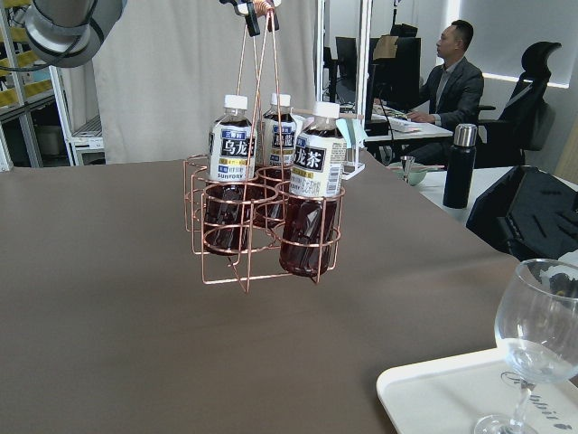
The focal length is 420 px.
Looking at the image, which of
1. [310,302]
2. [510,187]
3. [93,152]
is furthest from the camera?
[93,152]

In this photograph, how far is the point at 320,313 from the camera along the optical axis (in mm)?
629

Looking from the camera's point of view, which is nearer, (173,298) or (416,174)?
(173,298)

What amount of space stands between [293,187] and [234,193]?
0.077 meters

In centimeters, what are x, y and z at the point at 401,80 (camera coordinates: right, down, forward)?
(57.5, -69.9, 215.5)

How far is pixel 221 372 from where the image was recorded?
522 millimetres

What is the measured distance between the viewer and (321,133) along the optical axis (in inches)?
17.90

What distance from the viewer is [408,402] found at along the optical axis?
0.473 meters

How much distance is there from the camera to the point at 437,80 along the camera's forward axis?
2.666 metres

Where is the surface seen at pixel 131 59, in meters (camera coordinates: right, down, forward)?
(-0.683, -0.673, 1.797)

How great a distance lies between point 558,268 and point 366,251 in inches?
17.61

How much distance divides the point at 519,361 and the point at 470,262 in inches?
16.78

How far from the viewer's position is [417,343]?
56.7cm

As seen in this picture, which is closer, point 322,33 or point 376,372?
point 376,372

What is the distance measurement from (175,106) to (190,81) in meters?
0.128

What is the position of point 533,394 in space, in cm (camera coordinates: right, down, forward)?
(28.0, 20.6, 47.9)

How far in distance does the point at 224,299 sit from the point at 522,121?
8.265ft

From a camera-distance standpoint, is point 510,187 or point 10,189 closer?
point 510,187

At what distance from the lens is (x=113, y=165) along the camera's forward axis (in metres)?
1.385

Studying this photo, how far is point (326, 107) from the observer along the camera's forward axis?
457 mm

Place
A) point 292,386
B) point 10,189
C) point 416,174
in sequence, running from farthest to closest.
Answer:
point 416,174, point 10,189, point 292,386

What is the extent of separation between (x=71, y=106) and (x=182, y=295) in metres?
1.723

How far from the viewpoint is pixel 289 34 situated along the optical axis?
1.885 m
